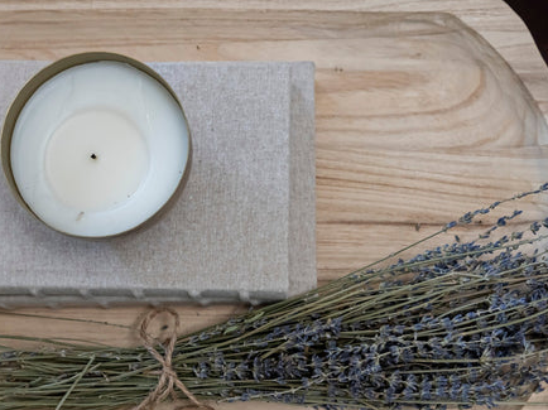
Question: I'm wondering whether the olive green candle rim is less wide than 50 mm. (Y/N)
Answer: N

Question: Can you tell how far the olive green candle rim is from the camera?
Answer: 423 mm

